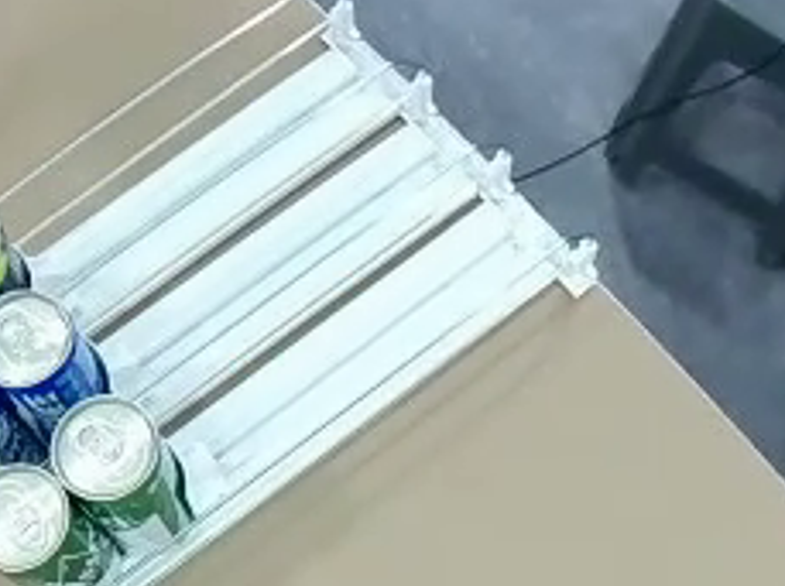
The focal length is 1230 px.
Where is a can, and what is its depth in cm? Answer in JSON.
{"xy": [29, 532], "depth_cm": 56.7}
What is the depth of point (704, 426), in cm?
68.5
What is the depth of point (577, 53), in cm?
180.0
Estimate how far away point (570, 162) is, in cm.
174.2
